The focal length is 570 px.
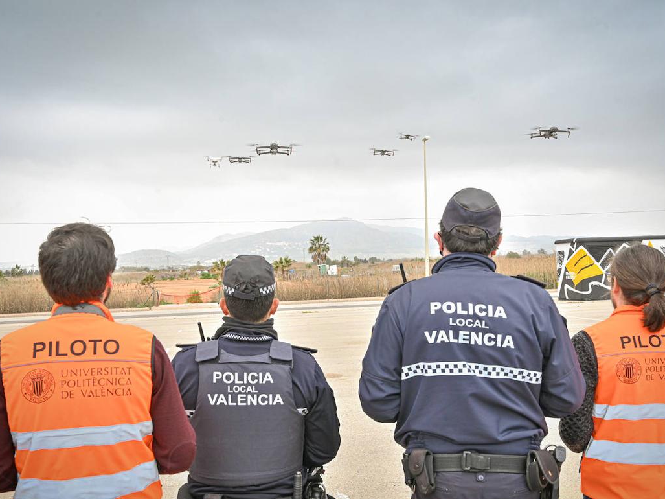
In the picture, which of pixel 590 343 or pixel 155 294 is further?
pixel 155 294

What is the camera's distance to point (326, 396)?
274 centimetres

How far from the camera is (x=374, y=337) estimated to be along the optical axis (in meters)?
2.53

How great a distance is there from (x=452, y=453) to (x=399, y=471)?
3.02m

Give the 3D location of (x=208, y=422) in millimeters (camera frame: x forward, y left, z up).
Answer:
(2595, 557, -780)

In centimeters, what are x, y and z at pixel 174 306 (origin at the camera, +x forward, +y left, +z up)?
(2964, 812, -295)

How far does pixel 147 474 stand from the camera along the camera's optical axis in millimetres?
2197

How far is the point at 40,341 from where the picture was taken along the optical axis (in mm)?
2116

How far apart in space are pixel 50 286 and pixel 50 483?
0.72 meters

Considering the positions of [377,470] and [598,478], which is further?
[377,470]

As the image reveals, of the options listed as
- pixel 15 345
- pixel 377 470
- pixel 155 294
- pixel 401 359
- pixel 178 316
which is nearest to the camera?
pixel 15 345

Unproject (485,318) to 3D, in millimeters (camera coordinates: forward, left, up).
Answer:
(2391, -640, -289)

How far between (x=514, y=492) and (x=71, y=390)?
69.8 inches

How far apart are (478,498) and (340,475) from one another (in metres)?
2.98

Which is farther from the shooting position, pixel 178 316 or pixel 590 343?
pixel 178 316

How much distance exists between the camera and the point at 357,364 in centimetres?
1026

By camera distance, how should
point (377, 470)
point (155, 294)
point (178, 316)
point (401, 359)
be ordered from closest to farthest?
point (401, 359) < point (377, 470) < point (178, 316) < point (155, 294)

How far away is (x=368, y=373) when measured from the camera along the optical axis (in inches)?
100

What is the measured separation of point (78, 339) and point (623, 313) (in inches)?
97.4

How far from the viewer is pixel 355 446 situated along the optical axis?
5.92m

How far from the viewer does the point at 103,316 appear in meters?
2.26

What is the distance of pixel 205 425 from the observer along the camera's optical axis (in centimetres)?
260

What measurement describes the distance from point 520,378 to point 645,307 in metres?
0.85
